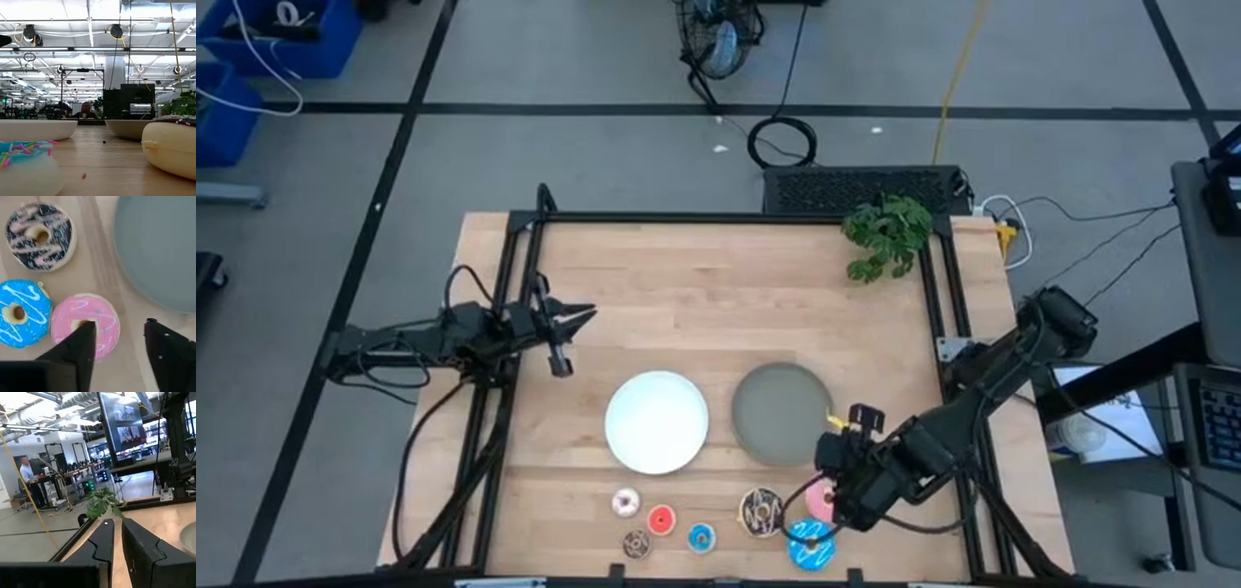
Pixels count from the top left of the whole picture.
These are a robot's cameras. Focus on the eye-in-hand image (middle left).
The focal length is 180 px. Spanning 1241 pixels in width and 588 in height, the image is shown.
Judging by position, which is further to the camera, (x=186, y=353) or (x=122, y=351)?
(x=122, y=351)

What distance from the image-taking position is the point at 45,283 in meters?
0.224

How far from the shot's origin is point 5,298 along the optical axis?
19.9 centimetres

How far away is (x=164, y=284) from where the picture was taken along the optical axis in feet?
0.658

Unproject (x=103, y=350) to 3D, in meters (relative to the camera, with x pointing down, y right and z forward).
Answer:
(0.061, 0.006, 0.189)

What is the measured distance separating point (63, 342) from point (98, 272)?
155 millimetres

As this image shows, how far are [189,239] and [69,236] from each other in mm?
141

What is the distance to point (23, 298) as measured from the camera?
19.7 cm

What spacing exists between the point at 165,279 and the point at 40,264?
5.71 inches

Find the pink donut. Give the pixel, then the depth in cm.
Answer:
(103, 315), 18.8 cm

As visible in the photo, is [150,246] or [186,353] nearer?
[186,353]

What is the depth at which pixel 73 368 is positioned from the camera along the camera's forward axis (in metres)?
0.055

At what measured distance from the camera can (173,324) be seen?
212 millimetres

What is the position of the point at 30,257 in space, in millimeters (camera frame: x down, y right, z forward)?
(-41, -77, 202)

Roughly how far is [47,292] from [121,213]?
5.32 inches

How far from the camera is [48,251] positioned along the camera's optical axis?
0.201m

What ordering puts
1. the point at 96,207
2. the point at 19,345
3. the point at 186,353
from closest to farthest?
1. the point at 186,353
2. the point at 19,345
3. the point at 96,207

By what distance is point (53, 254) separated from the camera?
0.201 meters
